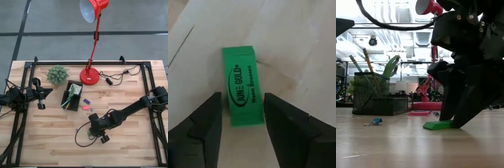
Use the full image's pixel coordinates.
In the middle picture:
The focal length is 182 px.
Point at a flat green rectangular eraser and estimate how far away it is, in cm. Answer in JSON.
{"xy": [244, 92], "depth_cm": 10.3}
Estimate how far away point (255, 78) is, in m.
0.11
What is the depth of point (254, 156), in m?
0.10
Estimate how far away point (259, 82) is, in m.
0.11
